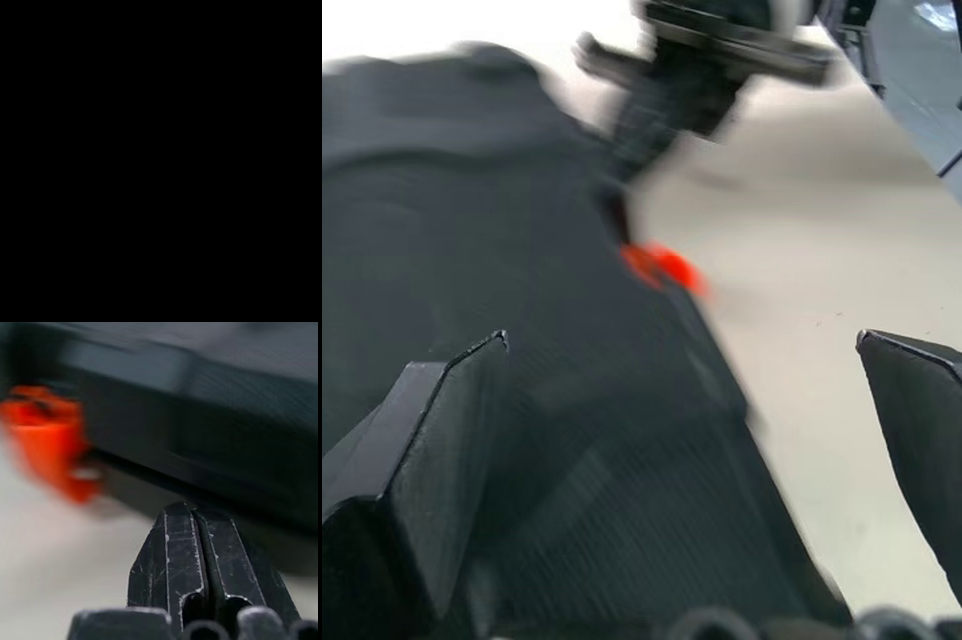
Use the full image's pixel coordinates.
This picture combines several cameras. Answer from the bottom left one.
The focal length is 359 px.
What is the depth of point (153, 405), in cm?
9.1
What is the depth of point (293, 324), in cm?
10.5
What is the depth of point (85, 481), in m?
0.129
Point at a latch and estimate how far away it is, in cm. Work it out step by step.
Pixel: (46, 440)
Endpoints: (24, 385), (85, 503)
Apparent size = √((85 - 24)² + (503 - 385)²) = 133 px
True size ≈ 4.6 cm
Depth = focal length · true size / apparent size = 359 · 4.6 / 133 = 12.4 cm
